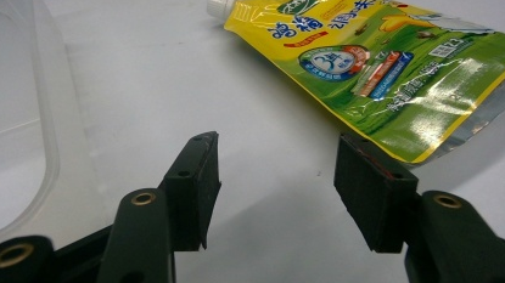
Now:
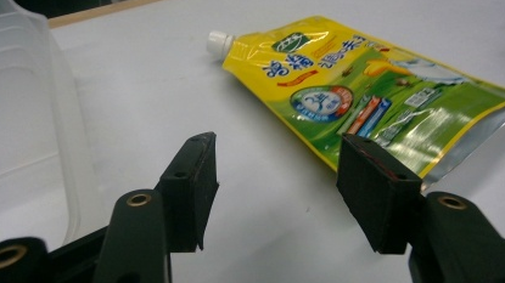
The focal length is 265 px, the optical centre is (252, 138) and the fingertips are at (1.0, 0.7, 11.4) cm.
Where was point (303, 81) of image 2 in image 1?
[311, 42]
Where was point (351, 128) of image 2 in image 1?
[366, 85]
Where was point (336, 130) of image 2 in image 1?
[350, 88]
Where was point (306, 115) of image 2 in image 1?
[316, 74]
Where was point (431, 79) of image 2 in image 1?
[458, 30]
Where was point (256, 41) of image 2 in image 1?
[260, 4]
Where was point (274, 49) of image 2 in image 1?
[280, 11]
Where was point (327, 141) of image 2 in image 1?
[341, 99]
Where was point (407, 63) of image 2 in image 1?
[428, 17]
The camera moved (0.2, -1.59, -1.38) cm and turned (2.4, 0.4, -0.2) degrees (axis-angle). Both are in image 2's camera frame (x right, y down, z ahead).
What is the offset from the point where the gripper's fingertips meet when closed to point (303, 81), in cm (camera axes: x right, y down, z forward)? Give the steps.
Match in image 1: (311, 42)
Lens distortion: small
With the camera's turn undone = (311, 42) rotated by (-2.4, -0.4, 0.2) degrees = (309, 55)
Parallax in y = 55 − 81 = -26 px
Pixels from centre = 55 − 138 = -83 px
Depth = (focal length × move down − pixels from centre × move ahead) / parallax = (265 × (-1.59) − (-83) × (-1.38)) / (-26) = (-421.35 − 114.54) / (-26) = -535.89 / (-26) = 20.6 cm
Right of the camera = (x − centre x) × depth / focal length = (303 − 252) × 20.6 / 265 = 4.0 cm
Down from the camera = (y − centre y) × depth / focal length = (81 − 138) × 20.6 / 265 = -4.4 cm
Offset = (right, down, depth) − fingertips = (4.0, -4.4, 20.6) − (1.0, 0.7, 11.4) = (3.0, -5.1, 9.2) cm
If I closed now, would that point be between the fingertips? no
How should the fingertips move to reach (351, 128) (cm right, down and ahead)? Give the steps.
Match in image 1: (366, 85)
Lens distortion: small
With the camera's turn undone = (366, 85) rotated by (-2.4, -0.4, 0.2) degrees = (363, 97)
Parallax in y = 97 − 128 = -31 px
Pixels from centre = 97 − 138 = -41 px
Depth = (focal length × move down − pixels from centre × move ahead) / parallax = (265 × (-1.59) − (-41) × (-1.38)) / (-31) = (-421.35 − 56.58) / (-31) = -477.93 / (-31) = 15.4 cm
Right of the camera = (x − centre x) × depth / focal length = (351 − 252) × 15.4 / 265 = 5.8 cm
Down from the camera = (y − centre y) × depth / focal length = (128 − 138) × 15.4 / 265 = -0.6 cm
Offset = (right, down, depth) − fingertips = (5.8, -0.6, 15.4) − (1.0, 0.7, 11.4) = (4.8, -1.3, 4.0) cm
If I closed now, would that point be between the fingertips? no
